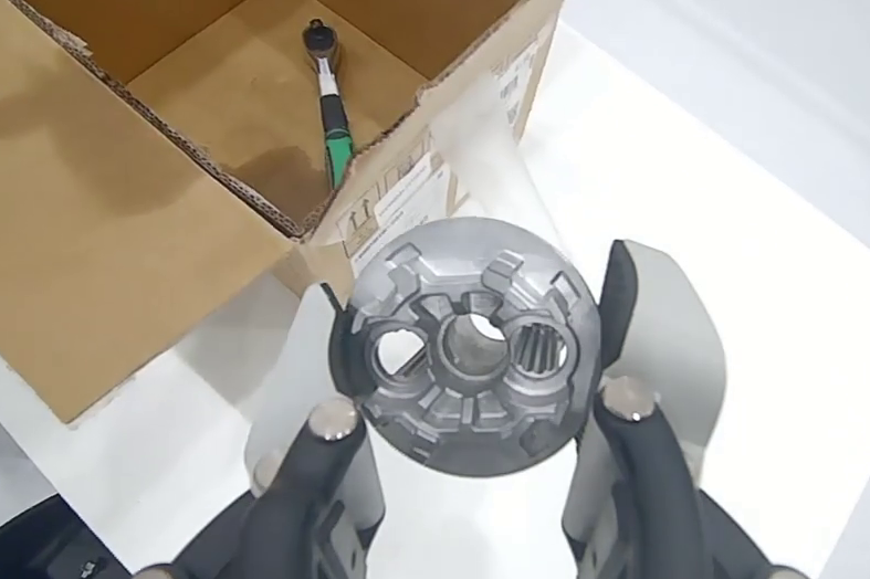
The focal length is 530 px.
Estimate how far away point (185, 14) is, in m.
0.453
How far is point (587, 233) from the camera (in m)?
0.459
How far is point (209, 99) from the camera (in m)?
0.456
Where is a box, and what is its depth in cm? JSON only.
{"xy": [82, 113], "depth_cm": 26.8}
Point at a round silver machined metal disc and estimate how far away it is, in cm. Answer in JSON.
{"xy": [464, 388], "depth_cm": 10.6}
